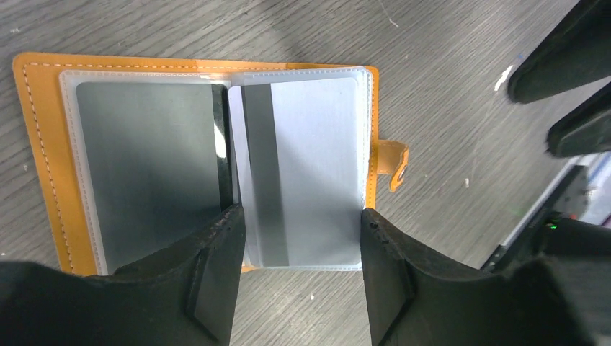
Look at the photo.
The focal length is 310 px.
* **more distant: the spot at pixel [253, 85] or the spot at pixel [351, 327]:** spot at pixel [351, 327]
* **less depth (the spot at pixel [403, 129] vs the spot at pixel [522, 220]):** spot at pixel [403, 129]
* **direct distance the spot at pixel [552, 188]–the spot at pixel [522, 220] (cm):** 6.3
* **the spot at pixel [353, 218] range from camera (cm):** 14.1
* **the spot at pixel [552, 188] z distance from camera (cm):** 34.3
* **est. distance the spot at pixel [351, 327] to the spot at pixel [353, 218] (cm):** 11.5
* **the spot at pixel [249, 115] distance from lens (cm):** 13.4
